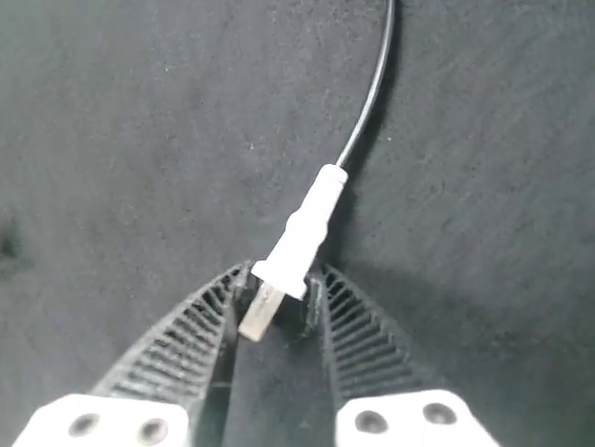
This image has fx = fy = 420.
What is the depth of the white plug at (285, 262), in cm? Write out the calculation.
Actual size ~ 5.2 cm
Edge pixels: (256, 340), (319, 172)
Size in the image = sqrt((319 - 256)**2 + (340 - 172)**2) = 179 px
Depth = focal length * actual size / size in the image = 420 * 5.2 / 179 = 12.2 cm
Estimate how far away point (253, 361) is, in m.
0.132
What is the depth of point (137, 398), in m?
0.081
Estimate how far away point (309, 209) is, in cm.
11.7
